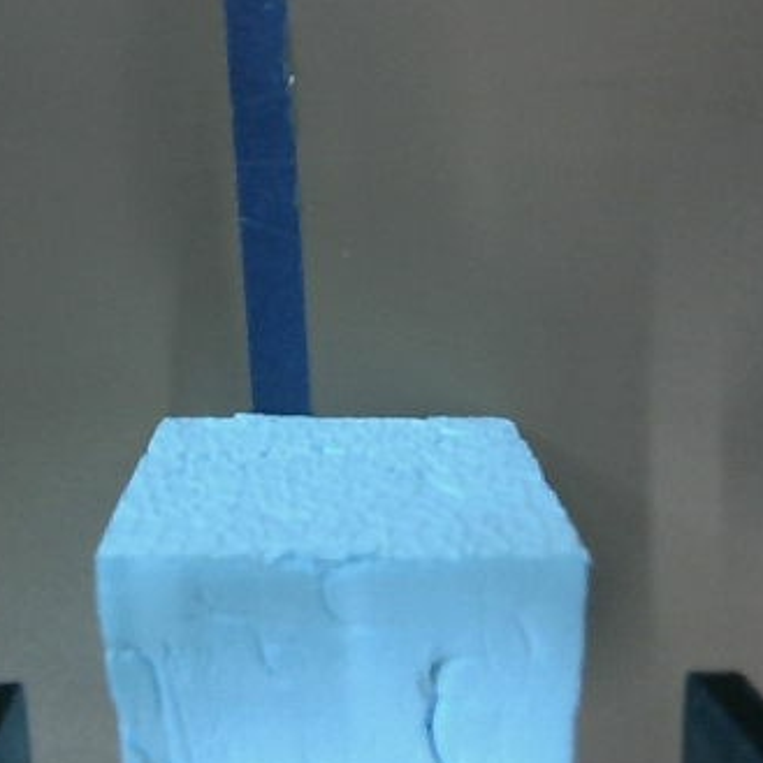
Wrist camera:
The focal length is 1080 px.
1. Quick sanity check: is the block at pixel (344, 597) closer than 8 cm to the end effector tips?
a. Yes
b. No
a.
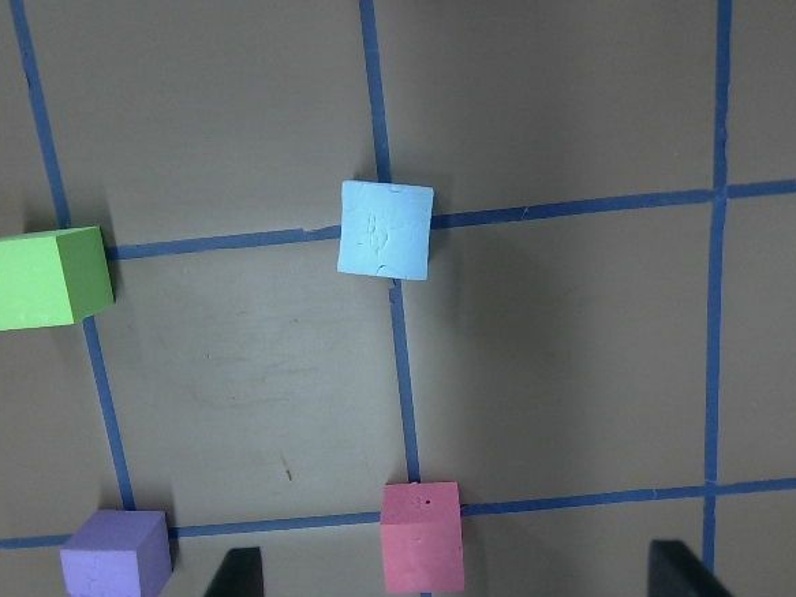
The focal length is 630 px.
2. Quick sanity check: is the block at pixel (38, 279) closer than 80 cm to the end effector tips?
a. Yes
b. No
a.
